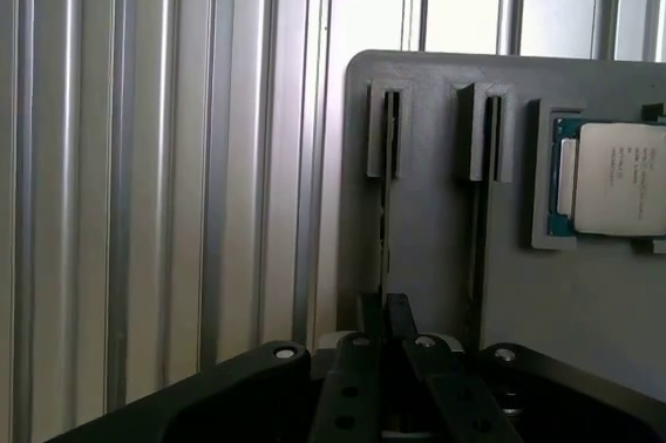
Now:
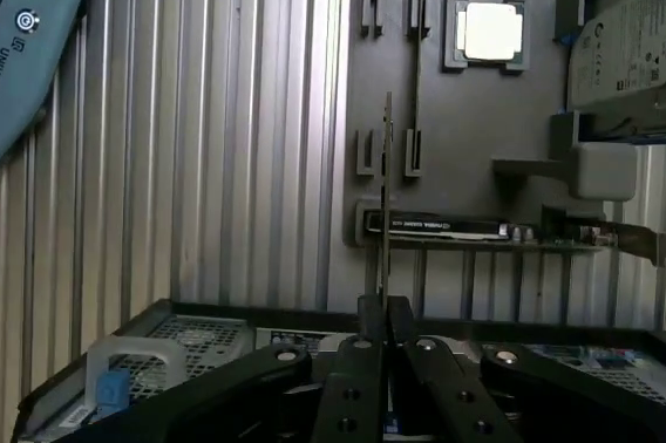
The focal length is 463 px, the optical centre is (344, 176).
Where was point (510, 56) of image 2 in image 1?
[664, 230]
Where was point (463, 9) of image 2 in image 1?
[572, 135]
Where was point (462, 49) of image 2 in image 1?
[567, 215]
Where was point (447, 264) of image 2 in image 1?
out of view
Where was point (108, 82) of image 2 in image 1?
out of view
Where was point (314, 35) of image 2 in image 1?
[274, 169]
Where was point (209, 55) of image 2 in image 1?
[76, 202]
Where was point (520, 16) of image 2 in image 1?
out of view
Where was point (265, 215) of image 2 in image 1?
out of view
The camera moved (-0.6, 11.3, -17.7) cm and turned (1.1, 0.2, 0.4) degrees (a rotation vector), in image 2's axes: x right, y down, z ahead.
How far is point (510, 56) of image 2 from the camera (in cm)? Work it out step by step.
In image 1: (664, 230)
Lens distortion: small
With the camera's turn undone = (664, 230) rotated by (-1.1, -0.2, -0.4) degrees = (663, 237)
Shift in y = 237 - 56 = 181 px
Pixels from centre = 237 - 176 = 61 px
Depth = (focal length · move down - pixels from centre · move ahead) / shift = (463 · 11.3 - 61 · (-17.7)) / 181 = (5231.9 - (-1079.7)) / 181 = 6311.6 / 181 = 34.9 cm
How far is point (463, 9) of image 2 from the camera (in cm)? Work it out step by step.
In image 1: (572, 135)
Lens distortion: small
With the camera's turn undone = (572, 135) rotated by (-1.1, -0.2, -0.4) degrees = (569, 142)
Shift in y = 142 - 9 = 133 px
Pixels from centre = 142 - 176 = -34 px
Depth = (focal length · move down - pixels from centre · move ahead) / shift = (463 · 11.3 - (-34) · (-17.7)) / 133 = (5231.9 - 601.8) / 133 = 4630.1 / 133 = 34.8 cm
